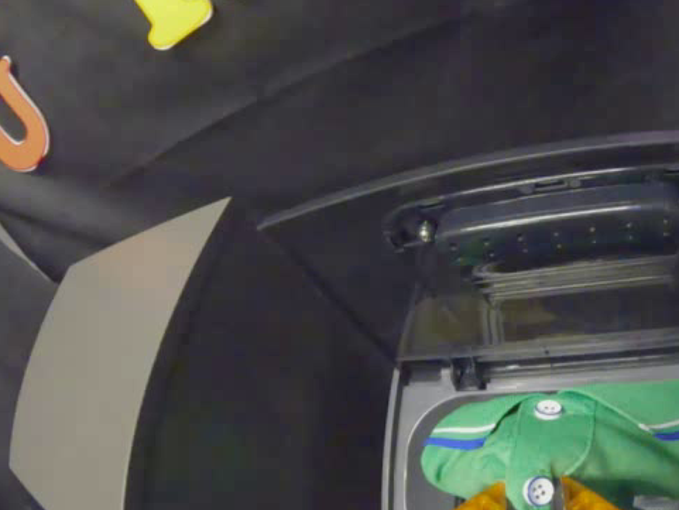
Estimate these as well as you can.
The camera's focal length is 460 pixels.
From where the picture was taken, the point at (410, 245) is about 27.9 centimeters away.
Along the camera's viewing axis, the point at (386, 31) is 53.5 centimeters out.
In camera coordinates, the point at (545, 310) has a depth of 28.9 centimeters.
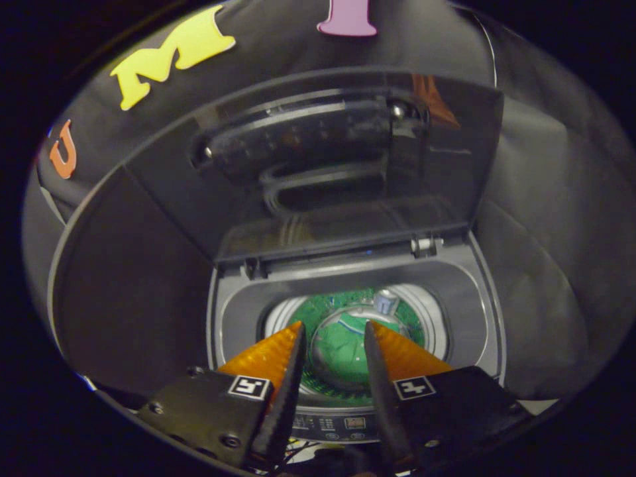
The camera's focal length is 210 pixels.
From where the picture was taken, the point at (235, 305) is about 28.5 centimeters away.
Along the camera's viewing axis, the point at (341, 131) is 14.2 centimeters out.
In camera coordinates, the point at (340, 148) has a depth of 15.5 centimeters.
